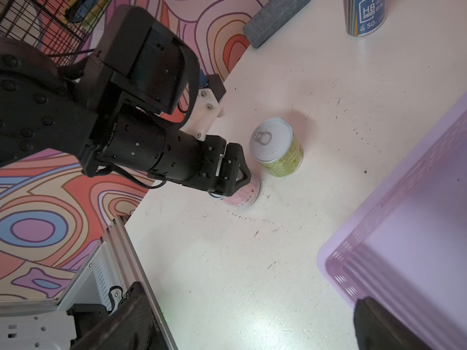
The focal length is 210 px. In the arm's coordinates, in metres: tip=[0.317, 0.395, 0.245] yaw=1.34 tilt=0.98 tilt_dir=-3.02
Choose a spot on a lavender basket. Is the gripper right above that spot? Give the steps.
Lavender basket: at (454, 202)
Where the gripper would land: (334, 299)
Gap right in the picture ≈ 0.154 m
Gap up in the picture ≈ 0.101 m
Picture right, in the arm's axes = (cos(yaw), sin(yaw)) = (cos(1.34), sin(1.34)) = (0.229, 0.973)
Picture up, in the arm's axes = (-sin(yaw), cos(yaw)) = (-0.973, 0.229)
Move = gap right × picture right + gap up × picture up = 0.154 × (0.229, 0.973) + 0.101 × (-0.973, 0.229) = (-0.063, 0.173) m
Target = tip + move = (0.317, 0.395) + (-0.063, 0.173) = (0.254, 0.568) m
Length of the move = √((-0.063)² + 0.173²) = 0.184 m
Lined up (within 0.02 m)? 0.184 ≥ 0.02, so no
